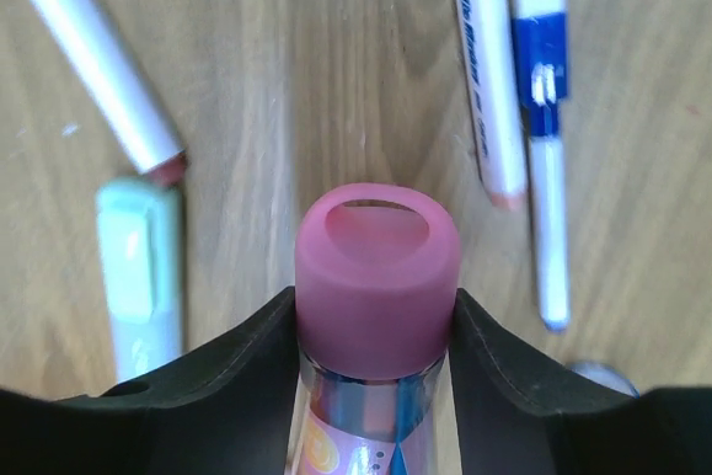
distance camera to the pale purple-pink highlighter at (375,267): 4.4 in
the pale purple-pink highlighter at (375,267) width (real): 1.6 in
